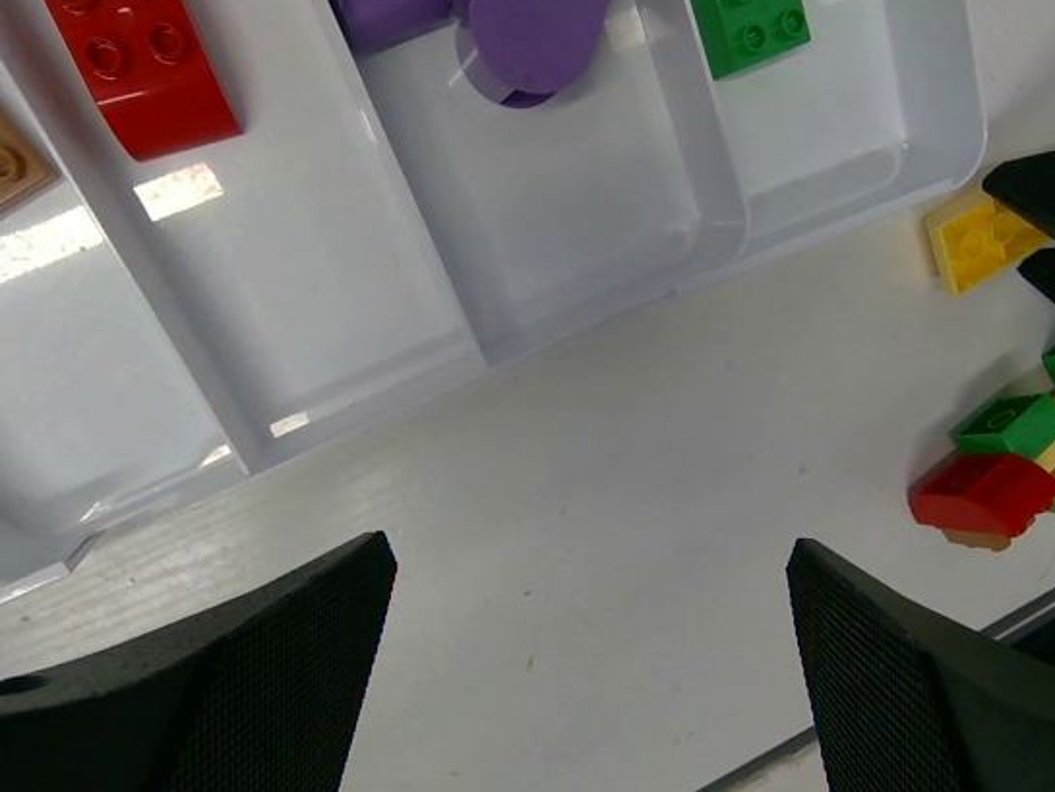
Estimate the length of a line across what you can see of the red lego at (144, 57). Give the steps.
Actual size ≈ 3.2 cm
Edge pixels: (88, 86), (195, 33)
Size in pixels = √((195 - 88)² + (86 - 33)²) = 119 px
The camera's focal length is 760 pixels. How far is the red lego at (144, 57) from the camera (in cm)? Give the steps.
Distance = focal length · actual size / size in pixels = 760 · 3.2 / 119 = 20.4 cm
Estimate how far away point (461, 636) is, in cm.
30.7
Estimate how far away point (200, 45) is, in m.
0.207
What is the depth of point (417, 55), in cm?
24.1
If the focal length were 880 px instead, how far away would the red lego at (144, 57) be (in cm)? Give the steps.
Distance = focal length · actual size / size in pixels = 880 · 3.2 / 119 = 23.7 cm
